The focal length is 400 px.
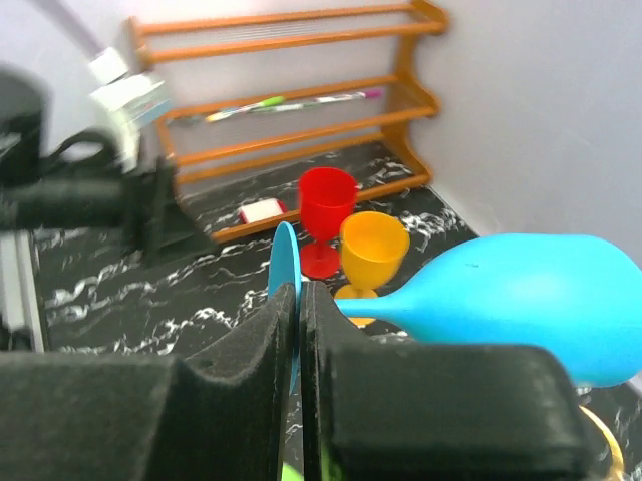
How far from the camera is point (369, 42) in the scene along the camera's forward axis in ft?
2.443

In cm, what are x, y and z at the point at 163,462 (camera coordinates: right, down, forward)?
(-1.4, 2.0, 3.5)

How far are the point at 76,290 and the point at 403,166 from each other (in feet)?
2.125

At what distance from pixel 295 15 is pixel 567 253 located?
59.5 centimetres

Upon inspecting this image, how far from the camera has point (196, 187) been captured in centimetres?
75.0

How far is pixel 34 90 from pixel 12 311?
1.528 feet

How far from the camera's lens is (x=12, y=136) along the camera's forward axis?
247 mm

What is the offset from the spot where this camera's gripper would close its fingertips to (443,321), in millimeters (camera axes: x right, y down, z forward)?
(61, 17, 23)

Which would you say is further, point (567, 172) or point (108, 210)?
point (567, 172)

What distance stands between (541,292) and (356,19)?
65.4cm

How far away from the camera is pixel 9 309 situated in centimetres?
57.9

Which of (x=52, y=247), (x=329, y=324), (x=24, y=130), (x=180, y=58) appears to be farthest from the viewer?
(x=52, y=247)

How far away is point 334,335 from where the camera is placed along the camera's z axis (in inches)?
3.53

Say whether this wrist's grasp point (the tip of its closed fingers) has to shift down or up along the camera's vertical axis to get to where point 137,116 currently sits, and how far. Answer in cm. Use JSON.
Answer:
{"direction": "up", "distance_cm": 11.6}

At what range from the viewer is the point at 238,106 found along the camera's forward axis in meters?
0.668

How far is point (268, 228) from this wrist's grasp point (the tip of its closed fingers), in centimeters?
56.1

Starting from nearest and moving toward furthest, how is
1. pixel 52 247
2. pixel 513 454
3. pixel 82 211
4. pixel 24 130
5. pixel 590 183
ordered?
pixel 513 454, pixel 24 130, pixel 82 211, pixel 590 183, pixel 52 247

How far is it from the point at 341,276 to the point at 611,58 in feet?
1.519

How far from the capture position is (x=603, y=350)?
0.553 ft

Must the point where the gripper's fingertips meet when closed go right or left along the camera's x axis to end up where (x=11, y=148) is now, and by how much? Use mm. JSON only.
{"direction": "left", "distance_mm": 193}

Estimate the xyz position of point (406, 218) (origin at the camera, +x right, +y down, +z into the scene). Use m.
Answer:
(0.161, -0.048, 0.749)

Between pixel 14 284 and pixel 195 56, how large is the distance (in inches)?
17.62

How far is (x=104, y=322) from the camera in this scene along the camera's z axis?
1.887ft

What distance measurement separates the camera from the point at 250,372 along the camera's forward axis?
0.208 ft

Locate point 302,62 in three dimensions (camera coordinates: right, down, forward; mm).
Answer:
(-35, -327, 707)

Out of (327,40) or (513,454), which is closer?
(513,454)

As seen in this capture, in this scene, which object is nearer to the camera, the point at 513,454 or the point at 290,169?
the point at 513,454
